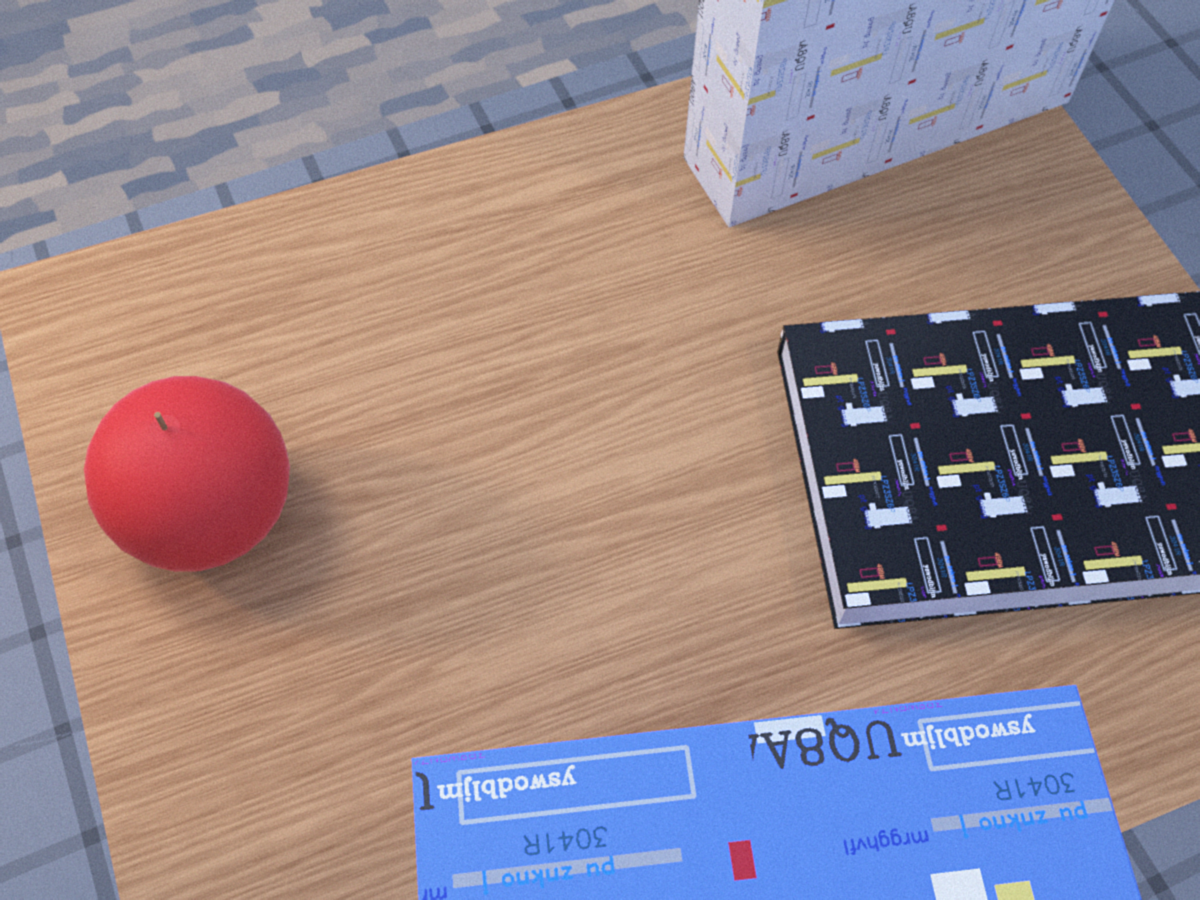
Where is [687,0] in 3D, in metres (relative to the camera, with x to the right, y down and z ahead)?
(0.116, -0.596, 1.760)

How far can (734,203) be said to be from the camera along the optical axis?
0.660 metres

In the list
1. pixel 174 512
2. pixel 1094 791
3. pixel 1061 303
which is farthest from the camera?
pixel 1061 303

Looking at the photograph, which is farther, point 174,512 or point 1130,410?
point 1130,410

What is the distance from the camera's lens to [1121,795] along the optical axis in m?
0.537

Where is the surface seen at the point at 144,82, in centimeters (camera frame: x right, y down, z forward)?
(-57.5, -46.4, 167.5)

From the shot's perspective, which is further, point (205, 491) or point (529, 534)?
point (529, 534)

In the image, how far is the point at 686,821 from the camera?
0.300 m

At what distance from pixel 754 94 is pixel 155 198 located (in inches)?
45.83

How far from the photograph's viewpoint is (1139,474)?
583 millimetres

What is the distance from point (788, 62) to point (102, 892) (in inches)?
17.57

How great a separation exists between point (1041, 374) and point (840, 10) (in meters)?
0.187

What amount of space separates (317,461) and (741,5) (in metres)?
0.275

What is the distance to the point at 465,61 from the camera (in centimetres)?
170.0

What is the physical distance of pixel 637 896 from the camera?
0.292 meters

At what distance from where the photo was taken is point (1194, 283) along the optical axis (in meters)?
0.663

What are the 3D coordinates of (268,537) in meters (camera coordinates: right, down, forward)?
(-0.147, 0.039, 0.588)

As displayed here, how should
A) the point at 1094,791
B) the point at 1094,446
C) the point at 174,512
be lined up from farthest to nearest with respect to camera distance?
the point at 1094,446
the point at 174,512
the point at 1094,791

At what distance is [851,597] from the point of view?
0.552m

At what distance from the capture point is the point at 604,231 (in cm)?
67.5

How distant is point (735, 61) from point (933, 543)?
0.757 feet

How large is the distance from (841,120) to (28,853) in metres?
0.481
